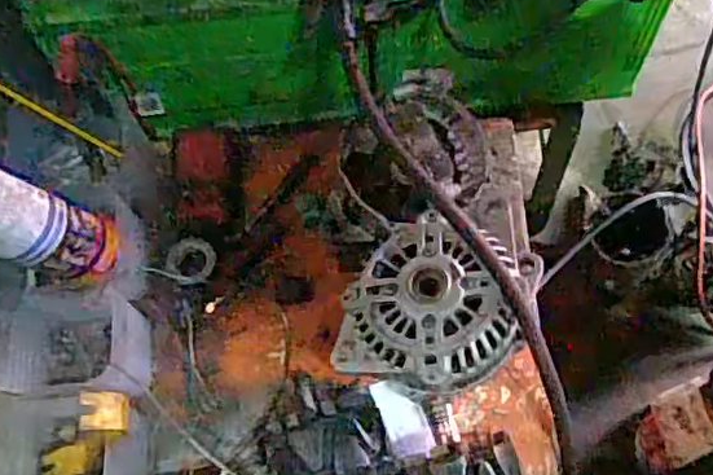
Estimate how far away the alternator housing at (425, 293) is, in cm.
62.6
